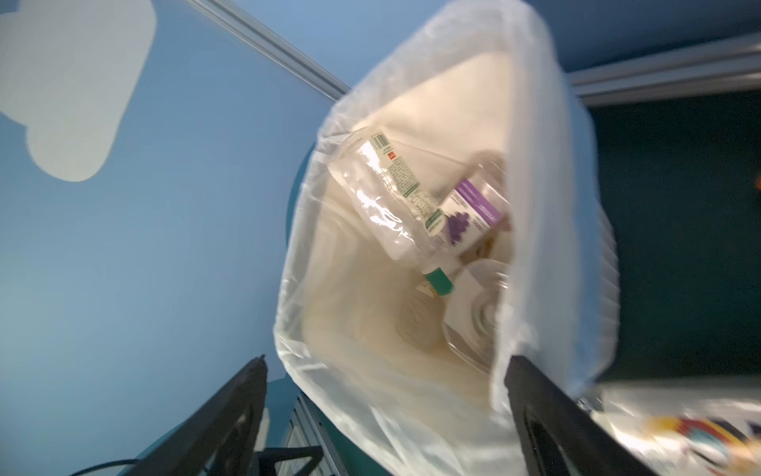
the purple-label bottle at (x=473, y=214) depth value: 27cm
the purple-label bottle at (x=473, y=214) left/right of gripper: right
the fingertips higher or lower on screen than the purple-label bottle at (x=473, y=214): lower
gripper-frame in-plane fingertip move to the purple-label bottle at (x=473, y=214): 9cm right; 2cm down
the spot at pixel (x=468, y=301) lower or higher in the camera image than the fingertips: higher
